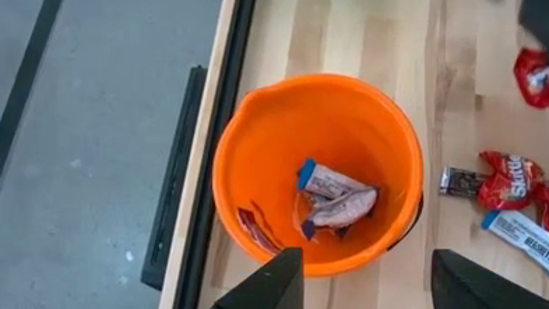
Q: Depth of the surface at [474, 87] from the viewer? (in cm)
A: 49.1cm
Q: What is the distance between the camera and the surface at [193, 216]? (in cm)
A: 49.5cm
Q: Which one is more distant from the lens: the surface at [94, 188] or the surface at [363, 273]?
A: the surface at [94, 188]
